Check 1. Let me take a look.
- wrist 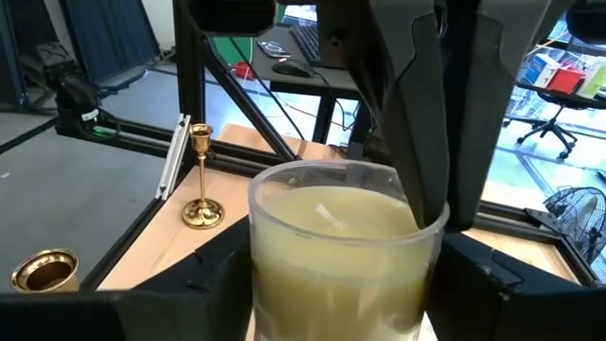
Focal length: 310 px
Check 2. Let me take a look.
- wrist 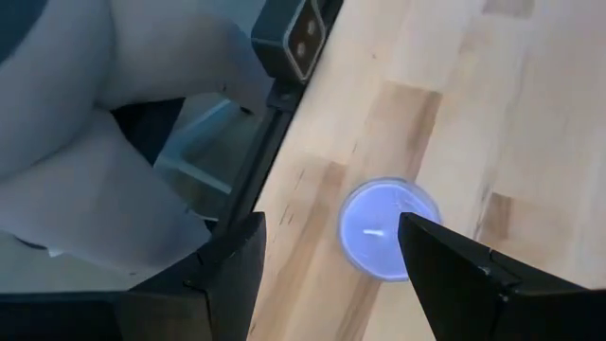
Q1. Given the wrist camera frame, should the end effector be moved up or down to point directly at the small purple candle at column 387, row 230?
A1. Down

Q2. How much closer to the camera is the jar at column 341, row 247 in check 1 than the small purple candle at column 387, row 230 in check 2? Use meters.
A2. 0.096 m

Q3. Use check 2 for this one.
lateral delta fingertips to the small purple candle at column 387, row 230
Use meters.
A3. Right: 0.030 m

